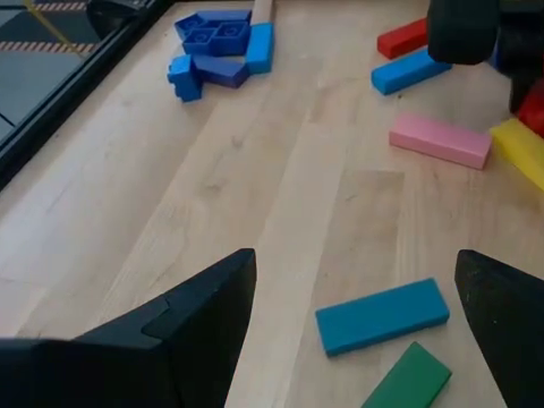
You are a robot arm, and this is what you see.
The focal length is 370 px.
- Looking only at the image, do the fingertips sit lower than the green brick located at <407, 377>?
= no
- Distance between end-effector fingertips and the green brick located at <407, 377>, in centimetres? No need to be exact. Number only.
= 11
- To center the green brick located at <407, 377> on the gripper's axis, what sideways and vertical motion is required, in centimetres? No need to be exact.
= right: 3 and down: 9
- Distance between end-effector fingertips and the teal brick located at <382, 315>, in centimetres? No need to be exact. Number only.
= 11
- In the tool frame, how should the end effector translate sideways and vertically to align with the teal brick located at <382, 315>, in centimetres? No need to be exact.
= right: 2 and down: 7
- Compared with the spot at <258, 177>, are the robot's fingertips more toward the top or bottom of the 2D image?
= bottom
